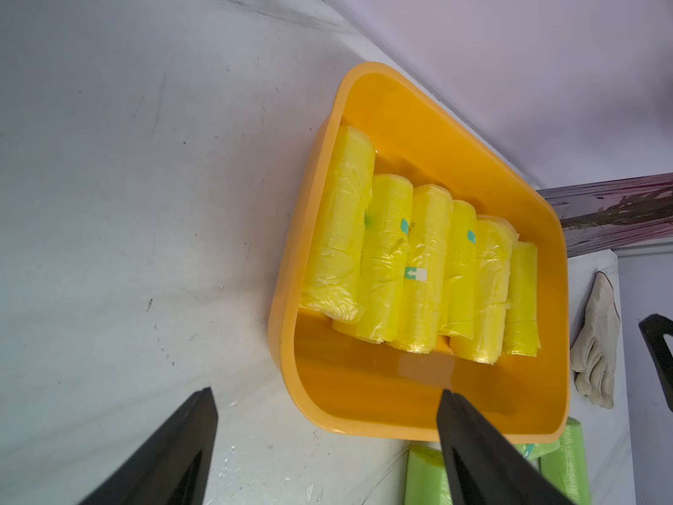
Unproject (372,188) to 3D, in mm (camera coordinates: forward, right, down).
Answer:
(237, 30, -50)

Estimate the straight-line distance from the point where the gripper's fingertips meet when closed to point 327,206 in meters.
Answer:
0.130

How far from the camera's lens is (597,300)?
0.536 meters

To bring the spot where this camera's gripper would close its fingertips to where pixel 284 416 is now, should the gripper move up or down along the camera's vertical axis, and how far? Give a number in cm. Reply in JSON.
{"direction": "down", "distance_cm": 6.7}

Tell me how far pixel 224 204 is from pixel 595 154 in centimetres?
57.8

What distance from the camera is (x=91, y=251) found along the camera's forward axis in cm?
16.8

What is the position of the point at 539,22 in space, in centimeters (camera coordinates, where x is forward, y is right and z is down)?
(30.4, 22.2, -23.6)

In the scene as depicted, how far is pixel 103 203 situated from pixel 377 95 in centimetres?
20.9

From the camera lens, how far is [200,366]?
19.1cm

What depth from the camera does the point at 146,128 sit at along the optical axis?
0.191 meters

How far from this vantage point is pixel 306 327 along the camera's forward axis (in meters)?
0.232

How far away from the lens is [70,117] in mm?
171

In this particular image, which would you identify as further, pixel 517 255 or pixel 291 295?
pixel 517 255

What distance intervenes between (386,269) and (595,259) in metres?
0.638

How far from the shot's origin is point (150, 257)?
0.183m

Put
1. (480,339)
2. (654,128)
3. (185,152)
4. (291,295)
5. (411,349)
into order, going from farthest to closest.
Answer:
(654,128)
(480,339)
(411,349)
(185,152)
(291,295)

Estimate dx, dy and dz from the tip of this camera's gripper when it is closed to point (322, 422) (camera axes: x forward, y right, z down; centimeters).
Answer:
(6.1, -0.9, 3.8)

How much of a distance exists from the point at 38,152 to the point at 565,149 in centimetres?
63.0

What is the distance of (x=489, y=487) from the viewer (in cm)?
6.7

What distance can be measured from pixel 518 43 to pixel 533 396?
15.19 inches

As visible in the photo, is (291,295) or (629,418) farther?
(629,418)

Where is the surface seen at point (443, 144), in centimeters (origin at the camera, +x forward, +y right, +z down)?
(27.6, 10.5, -10.0)

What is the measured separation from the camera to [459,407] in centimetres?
8.4

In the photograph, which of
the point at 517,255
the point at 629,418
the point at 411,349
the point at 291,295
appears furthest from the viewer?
the point at 629,418

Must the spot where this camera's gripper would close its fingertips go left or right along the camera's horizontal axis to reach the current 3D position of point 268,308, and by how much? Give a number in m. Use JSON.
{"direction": "left", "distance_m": 0.054}

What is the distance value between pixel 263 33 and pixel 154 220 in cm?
17.9

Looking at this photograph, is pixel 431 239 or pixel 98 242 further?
pixel 431 239
